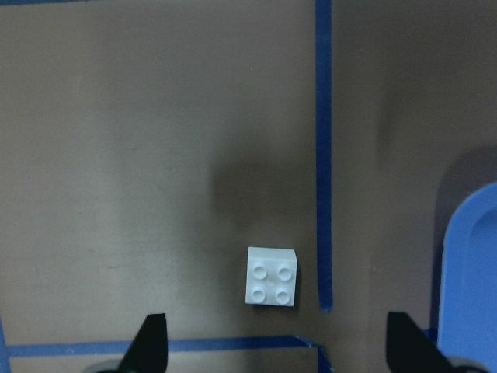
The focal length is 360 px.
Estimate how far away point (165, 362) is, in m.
0.144
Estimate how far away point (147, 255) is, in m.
0.253
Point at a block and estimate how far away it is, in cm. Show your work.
Location: (272, 267)
Endpoints: (269, 305), (273, 249)
Apparent span = sqrt((273 - 269)^2 + (305 - 249)^2) = 56 px
Actual span ≈ 3.7 cm
Depth = focal length * actual span / apparent span = 360 * 3.7 / 56 = 23.8 cm
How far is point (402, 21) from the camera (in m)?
0.219
